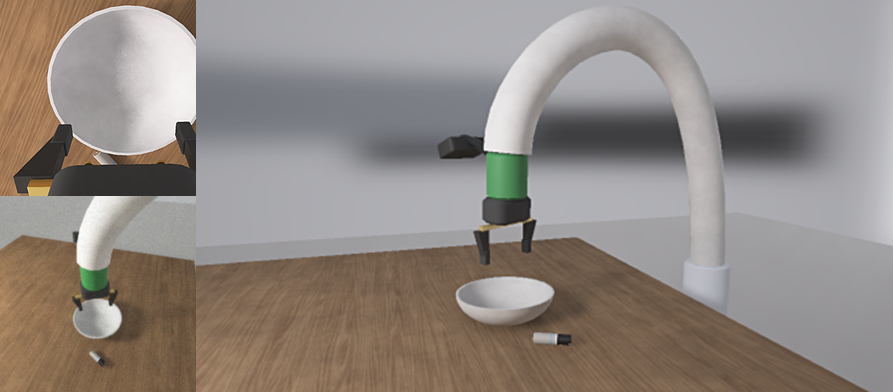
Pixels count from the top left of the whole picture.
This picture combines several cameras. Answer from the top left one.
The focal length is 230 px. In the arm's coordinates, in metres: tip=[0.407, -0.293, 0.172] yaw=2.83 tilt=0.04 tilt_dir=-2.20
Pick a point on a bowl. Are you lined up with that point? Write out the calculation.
Bowl: pixel (127, 79)
Spot straight below the gripper: (121, 84)
Offset right in the image ≈ 0.007 m
Offset up in the image ≈ 0.005 m
Image right, in the arm's axes = (cos(yaw), sin(yaw)) = (cos(2.83), sin(2.83)) = (-0.952, 0.307)
Image up, in the arm's axes = (-sin(yaw), cos(yaw)) = (-0.307, -0.952)
Move = offset right × image right + offset up × image up = 0.007 × (-0.952, 0.307) + 0.005 × (-0.307, -0.952) = (-0.008, -0.003) m
Goal = tip + move = (0.407, -0.293) + (-0.008, -0.003) = (0.399, -0.296) m
Length of the move = √((-0.008)² + (-0.003)²) = 0.009 m
Lined up (within 0.02 m)? 0.009 < 0.02, so yes
